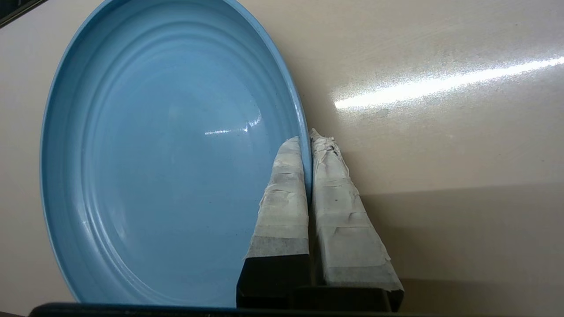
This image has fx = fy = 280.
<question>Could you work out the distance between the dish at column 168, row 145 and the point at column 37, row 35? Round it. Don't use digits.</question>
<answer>sixteen centimetres</answer>
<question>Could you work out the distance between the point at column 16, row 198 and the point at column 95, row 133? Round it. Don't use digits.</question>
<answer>twelve centimetres</answer>
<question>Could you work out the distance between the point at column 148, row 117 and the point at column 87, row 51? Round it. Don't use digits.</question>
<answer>six centimetres</answer>
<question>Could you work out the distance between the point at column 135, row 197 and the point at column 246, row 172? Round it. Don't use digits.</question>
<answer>nine centimetres</answer>
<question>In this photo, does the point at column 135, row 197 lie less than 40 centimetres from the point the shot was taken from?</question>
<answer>yep</answer>
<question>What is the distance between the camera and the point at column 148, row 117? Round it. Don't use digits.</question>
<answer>twenty centimetres</answer>
